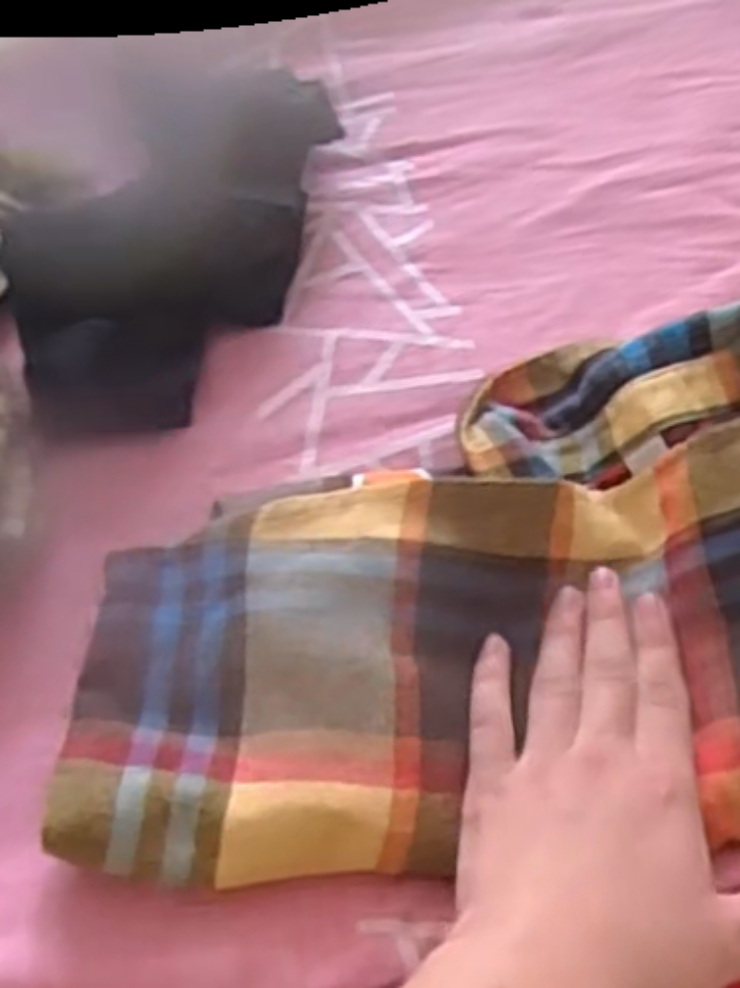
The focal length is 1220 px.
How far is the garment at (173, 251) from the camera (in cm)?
60.2
